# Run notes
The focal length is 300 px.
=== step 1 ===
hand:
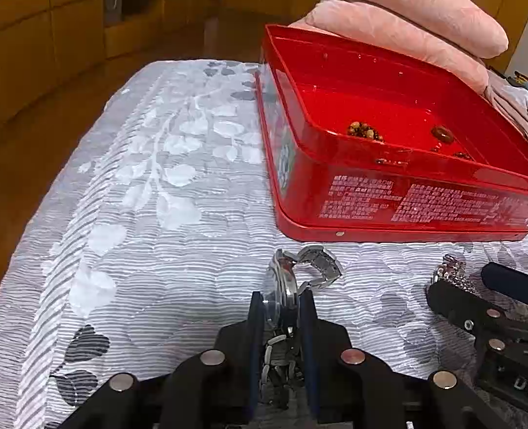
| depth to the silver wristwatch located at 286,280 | 11 centimetres |
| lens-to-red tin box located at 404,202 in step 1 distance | 15 centimetres |
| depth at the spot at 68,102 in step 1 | 111 centimetres |
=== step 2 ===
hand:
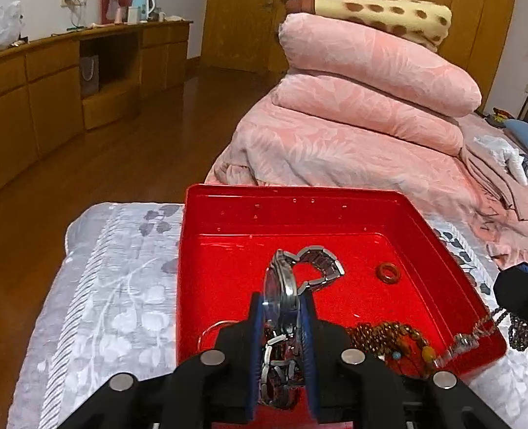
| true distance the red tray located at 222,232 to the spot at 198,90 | 249 centimetres |
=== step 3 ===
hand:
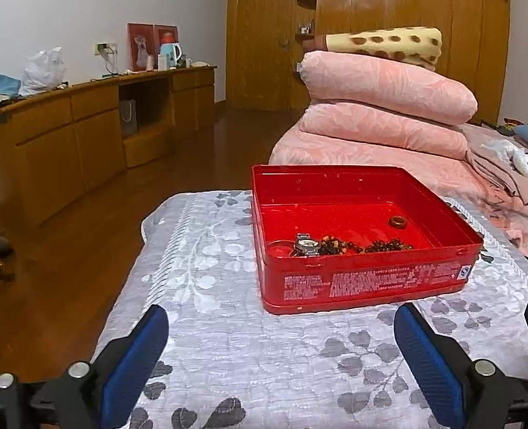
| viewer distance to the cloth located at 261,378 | 21 centimetres |
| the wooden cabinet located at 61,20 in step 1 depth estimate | 95 centimetres |
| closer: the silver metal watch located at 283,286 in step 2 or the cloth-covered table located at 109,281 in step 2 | the silver metal watch |
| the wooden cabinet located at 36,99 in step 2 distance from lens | 106 centimetres |
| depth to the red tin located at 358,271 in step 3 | 26 centimetres |
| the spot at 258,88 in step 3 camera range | 379 centimetres |
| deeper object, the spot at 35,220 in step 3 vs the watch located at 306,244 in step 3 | the spot at 35,220 in step 3 |
